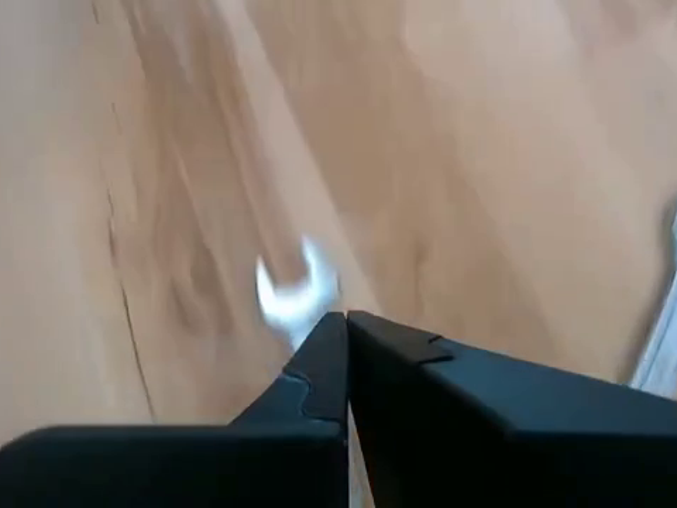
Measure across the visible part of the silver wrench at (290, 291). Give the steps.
True size: about 2.8 cm
Opposite edges: (264, 317), (325, 258)
Size in pixels = sqrt((325 - 264)^2 + (317 - 258)^2) = 85 px
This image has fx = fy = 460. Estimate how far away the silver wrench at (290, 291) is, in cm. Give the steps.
Distance = focal length * true size / size in pixels = 460 * 2.8 / 85 = 15.2 cm
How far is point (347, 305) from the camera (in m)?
0.15
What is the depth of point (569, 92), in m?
0.15
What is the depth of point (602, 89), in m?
0.15
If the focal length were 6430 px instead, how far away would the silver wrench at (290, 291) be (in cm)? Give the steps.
Distance = focal length * true size / size in pixels = 6430 * 2.8 / 85 = 211.8 cm
